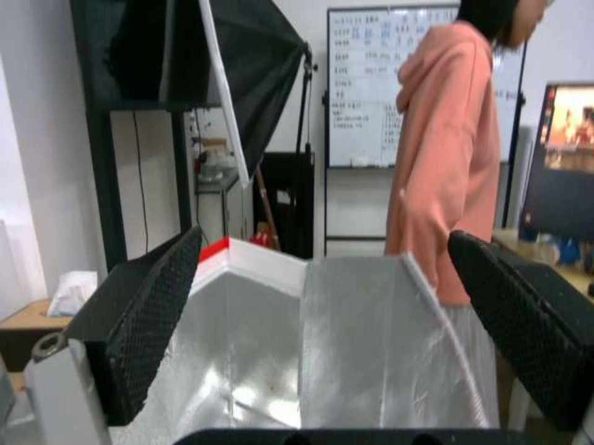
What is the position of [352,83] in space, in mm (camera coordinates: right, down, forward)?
(417, -801, 2285)

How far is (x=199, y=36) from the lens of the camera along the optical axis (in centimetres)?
111.1

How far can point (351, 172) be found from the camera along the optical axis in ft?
8.870

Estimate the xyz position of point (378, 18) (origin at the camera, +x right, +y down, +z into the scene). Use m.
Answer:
(0.587, -1.127, 2.185)

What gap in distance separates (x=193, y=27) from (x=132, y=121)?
1.090 feet

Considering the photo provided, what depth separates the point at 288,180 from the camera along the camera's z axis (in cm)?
262.8

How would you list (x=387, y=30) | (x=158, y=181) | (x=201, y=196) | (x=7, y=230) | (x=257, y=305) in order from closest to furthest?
(x=257, y=305) → (x=7, y=230) → (x=158, y=181) → (x=201, y=196) → (x=387, y=30)

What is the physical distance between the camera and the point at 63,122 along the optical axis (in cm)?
72.5

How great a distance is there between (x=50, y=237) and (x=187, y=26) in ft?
2.154

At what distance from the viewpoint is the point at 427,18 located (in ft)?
7.221

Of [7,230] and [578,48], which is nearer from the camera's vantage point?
[7,230]

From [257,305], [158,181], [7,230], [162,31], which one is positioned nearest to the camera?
[257,305]

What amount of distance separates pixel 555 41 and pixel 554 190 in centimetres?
197.7

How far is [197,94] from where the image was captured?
43.92 inches

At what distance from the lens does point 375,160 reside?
2.438 metres

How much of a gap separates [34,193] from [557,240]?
1452mm

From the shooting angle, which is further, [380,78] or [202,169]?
[380,78]

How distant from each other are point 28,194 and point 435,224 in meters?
0.852

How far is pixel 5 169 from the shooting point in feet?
2.036

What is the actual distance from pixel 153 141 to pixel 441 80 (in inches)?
37.91

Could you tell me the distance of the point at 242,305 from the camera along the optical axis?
1.050ft

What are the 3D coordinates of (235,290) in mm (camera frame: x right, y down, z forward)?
(-67, 54, 318)

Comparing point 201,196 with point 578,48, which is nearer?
point 201,196
